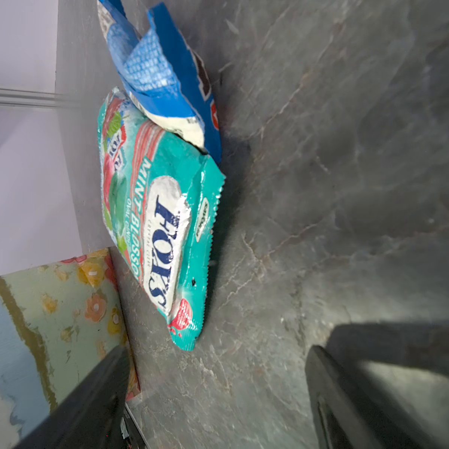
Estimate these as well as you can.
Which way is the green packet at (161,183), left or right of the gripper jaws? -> Left
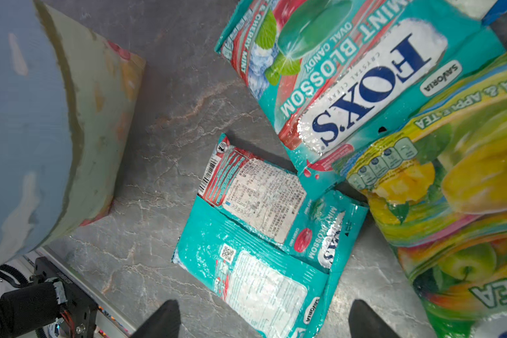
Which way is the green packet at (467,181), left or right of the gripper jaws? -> Right
